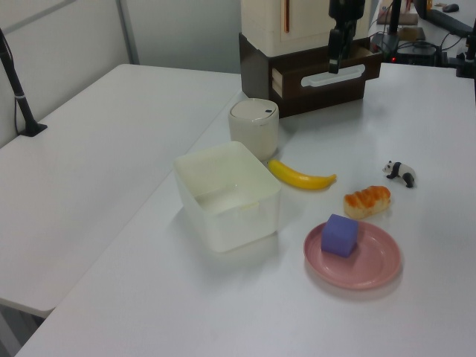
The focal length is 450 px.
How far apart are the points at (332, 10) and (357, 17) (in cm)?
5.6
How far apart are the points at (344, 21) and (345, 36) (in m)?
0.034
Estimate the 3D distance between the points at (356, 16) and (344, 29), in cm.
3.4
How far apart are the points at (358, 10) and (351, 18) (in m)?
0.020
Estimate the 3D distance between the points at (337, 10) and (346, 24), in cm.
3.8
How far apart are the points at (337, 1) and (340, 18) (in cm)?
3.4
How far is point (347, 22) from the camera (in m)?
0.973
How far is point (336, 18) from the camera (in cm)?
96.9
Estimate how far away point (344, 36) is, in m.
0.986
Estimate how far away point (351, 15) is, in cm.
95.5
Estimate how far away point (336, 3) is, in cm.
95.4
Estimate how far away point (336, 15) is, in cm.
96.5
